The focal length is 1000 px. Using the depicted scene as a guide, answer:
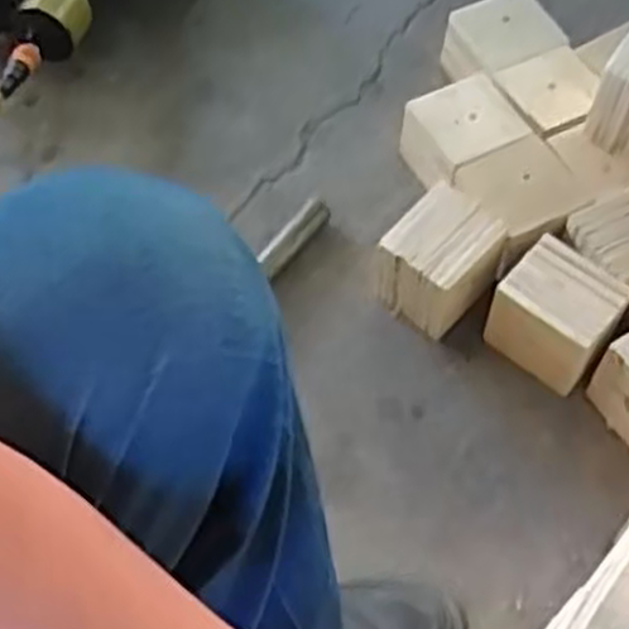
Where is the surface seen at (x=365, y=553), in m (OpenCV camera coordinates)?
(0.040, 0.189, 0.801)

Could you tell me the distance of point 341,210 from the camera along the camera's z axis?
1000 mm

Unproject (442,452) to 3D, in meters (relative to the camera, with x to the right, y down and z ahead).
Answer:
(0.106, 0.115, 0.841)

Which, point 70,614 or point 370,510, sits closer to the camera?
point 70,614

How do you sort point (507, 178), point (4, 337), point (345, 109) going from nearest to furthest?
point (4, 337)
point (507, 178)
point (345, 109)

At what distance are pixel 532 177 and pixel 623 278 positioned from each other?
0.442 ft

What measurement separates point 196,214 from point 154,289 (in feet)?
0.148

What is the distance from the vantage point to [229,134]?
111.6 cm

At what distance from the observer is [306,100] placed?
1095 millimetres

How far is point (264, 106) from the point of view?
1.091 m

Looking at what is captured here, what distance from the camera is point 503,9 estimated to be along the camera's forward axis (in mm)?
1028

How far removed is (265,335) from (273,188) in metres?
0.612

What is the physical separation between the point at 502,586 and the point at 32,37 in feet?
2.307

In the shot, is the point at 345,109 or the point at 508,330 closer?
the point at 508,330

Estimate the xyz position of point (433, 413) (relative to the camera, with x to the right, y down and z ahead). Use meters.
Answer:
(0.103, 0.085, 0.875)

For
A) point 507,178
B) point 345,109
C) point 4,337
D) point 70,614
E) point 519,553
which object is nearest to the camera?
point 70,614

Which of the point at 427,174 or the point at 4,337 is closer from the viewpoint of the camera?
the point at 4,337

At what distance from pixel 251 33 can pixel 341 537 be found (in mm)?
589

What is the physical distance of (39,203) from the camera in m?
0.385

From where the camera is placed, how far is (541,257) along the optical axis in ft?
2.832

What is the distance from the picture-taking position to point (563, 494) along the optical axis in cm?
83.1

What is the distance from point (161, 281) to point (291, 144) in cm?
68.3

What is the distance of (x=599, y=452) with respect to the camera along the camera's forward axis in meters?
0.859
